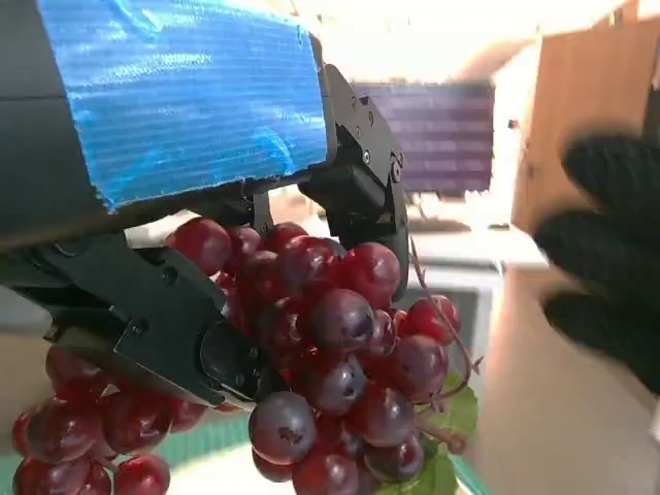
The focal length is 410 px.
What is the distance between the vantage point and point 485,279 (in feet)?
3.63

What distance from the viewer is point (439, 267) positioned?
1132 mm
